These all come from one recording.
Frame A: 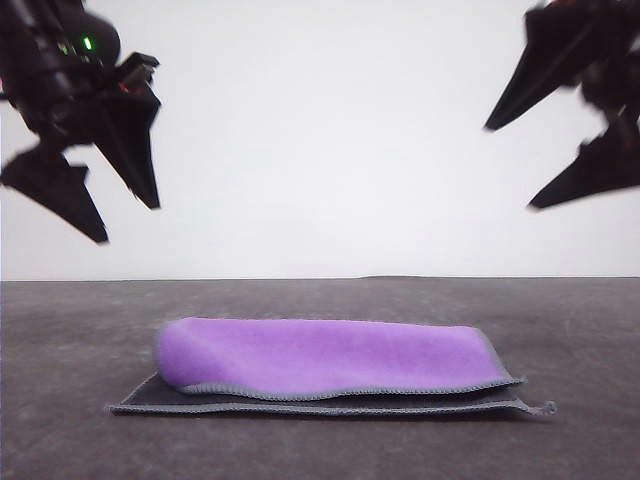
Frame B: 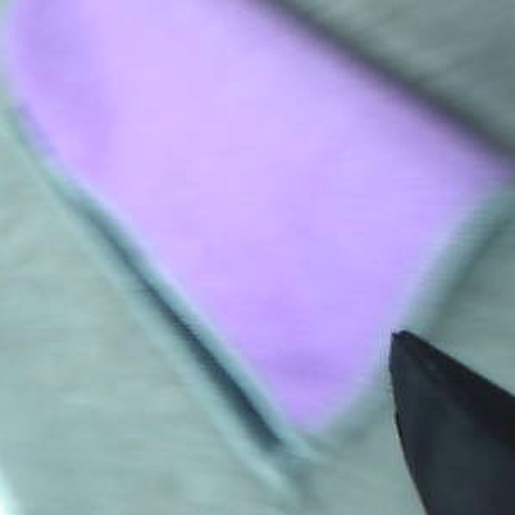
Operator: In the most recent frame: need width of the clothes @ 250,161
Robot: About 106 mm.
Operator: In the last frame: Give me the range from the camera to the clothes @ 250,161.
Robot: About 275 mm.
